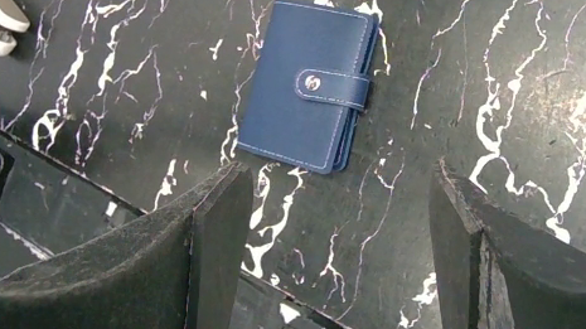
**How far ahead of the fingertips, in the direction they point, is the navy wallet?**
15.4 cm

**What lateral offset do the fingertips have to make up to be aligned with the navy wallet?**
Left: 2.4 cm

